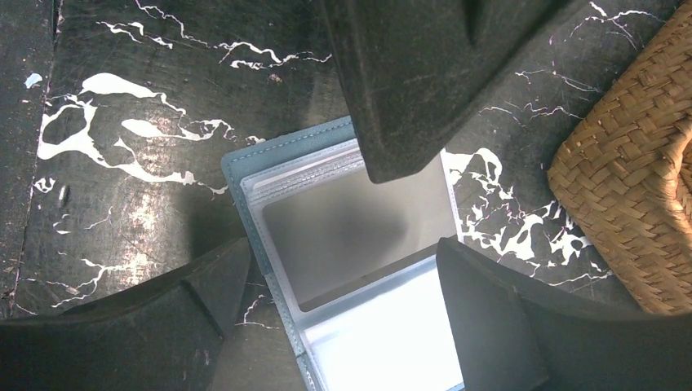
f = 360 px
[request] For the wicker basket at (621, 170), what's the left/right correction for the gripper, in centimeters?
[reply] 13.8 cm to the right
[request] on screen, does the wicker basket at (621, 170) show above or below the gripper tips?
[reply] Above
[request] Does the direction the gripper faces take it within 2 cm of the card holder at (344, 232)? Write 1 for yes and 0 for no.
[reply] 1
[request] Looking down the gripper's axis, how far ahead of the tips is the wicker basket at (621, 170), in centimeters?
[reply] Approx. 3.2 cm
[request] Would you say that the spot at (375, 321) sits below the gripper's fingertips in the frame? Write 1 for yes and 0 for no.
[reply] 1
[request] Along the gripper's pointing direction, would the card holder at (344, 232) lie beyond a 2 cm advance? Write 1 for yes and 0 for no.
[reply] 0
